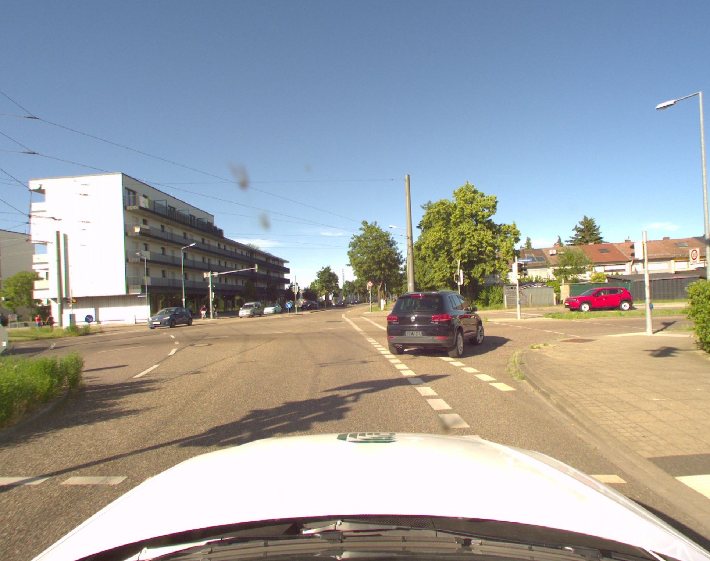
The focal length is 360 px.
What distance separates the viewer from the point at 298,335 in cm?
1516

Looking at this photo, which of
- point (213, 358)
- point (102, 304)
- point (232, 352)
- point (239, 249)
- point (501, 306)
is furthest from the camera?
point (239, 249)

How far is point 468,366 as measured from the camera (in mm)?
7410

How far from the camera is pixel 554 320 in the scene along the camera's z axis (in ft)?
59.4

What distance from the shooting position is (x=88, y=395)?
5877 mm

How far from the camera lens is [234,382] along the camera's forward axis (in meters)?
6.50

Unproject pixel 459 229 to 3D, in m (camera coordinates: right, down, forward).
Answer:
(8.79, -4.18, 29.96)

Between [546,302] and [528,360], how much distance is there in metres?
25.1

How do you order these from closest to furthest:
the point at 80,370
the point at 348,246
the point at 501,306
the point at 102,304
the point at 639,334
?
1. the point at 80,370
2. the point at 639,334
3. the point at 501,306
4. the point at 102,304
5. the point at 348,246

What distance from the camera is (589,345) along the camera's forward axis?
28.8 ft

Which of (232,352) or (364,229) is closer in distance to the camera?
(232,352)

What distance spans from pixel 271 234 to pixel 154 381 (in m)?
22.4

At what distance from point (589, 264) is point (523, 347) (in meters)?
39.3

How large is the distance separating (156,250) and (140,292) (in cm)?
762

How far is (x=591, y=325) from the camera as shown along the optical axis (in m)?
15.2

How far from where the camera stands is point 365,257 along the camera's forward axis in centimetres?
4986

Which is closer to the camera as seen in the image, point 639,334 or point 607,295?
point 639,334

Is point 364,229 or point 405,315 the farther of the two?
point 364,229

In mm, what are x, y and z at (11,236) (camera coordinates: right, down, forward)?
(-48921, -6162, 52109)

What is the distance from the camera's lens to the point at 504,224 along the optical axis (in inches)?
1289

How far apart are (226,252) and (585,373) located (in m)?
64.7

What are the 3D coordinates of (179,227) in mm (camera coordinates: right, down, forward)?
(-24023, -7178, 49826)

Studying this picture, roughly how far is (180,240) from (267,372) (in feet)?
161
